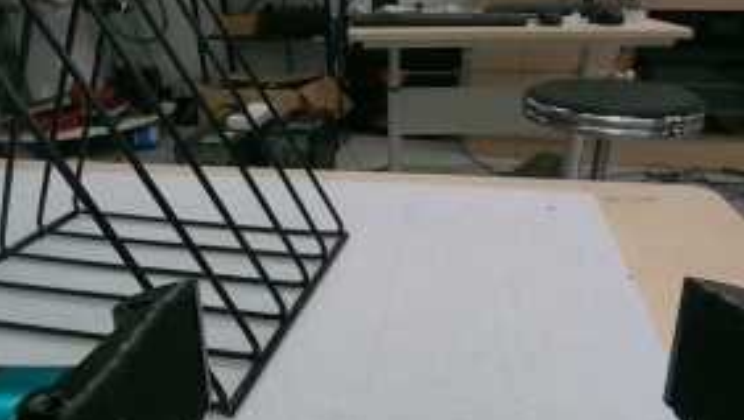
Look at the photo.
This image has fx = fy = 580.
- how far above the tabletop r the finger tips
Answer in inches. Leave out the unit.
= 3.4
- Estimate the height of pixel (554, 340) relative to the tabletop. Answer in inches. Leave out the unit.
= 0.0
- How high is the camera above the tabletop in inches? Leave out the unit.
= 5.8
